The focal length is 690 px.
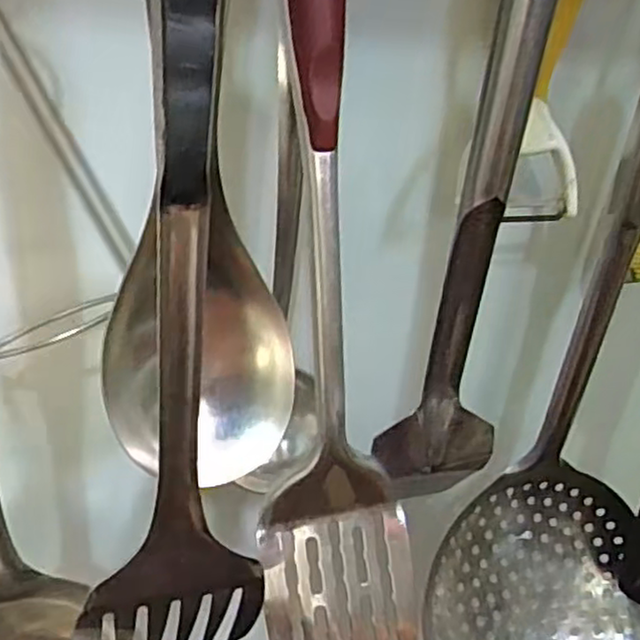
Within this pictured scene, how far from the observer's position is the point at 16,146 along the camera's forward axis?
0.300m

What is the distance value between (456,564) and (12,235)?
276mm

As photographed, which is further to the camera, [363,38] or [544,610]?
[544,610]

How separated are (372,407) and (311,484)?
95 mm

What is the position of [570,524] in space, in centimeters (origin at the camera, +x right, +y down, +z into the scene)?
(15.0, 12.3, 39.2)

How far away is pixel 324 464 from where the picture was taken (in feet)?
0.970

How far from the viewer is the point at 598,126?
0.360 meters

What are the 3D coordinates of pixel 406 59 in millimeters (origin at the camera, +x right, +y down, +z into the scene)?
(41, -118, 327)

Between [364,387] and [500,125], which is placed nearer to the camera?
[500,125]

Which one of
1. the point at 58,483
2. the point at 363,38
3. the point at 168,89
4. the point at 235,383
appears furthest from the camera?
the point at 58,483

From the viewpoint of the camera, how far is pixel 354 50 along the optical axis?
0.333 meters

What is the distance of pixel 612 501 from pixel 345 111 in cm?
26.3

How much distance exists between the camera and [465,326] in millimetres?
283

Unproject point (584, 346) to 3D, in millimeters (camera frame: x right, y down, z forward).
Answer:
(125, 13, 316)

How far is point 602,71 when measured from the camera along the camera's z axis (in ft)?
1.162

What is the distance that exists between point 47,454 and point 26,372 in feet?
0.165

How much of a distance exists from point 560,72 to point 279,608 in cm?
29.9

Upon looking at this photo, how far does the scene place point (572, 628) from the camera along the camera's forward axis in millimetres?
393

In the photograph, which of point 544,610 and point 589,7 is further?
point 544,610

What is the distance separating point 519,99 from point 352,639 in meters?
0.230

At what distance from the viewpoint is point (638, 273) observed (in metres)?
0.362

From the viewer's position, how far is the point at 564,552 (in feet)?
1.289

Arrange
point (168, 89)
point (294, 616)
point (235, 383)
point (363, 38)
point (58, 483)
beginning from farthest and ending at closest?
1. point (58, 483)
2. point (363, 38)
3. point (294, 616)
4. point (235, 383)
5. point (168, 89)
